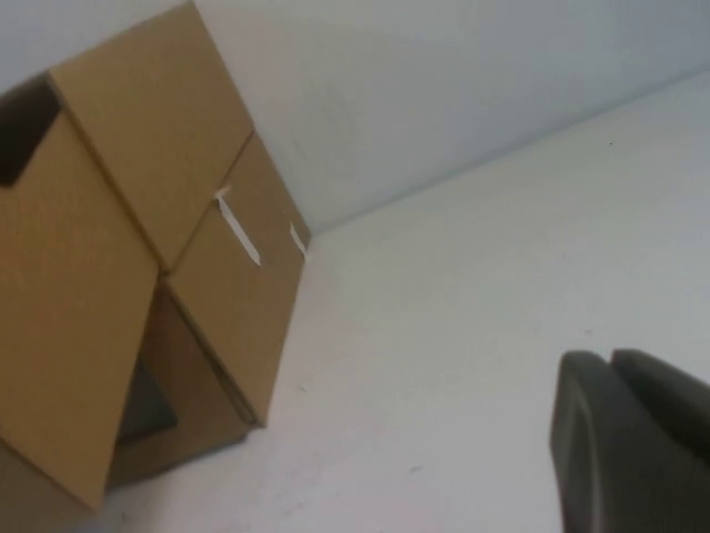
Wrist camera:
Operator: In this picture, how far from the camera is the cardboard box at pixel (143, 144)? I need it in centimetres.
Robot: Looks like 49.2 cm.
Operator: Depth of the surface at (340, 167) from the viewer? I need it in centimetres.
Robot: I'd say 78.3 cm.
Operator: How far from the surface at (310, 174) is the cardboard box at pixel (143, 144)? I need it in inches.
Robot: I'd say 12.4 in.
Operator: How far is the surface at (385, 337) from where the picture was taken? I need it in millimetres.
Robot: Approximately 546 mm.
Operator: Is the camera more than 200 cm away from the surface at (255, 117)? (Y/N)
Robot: N.
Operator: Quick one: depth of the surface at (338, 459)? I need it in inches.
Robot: That's 17.5 in.
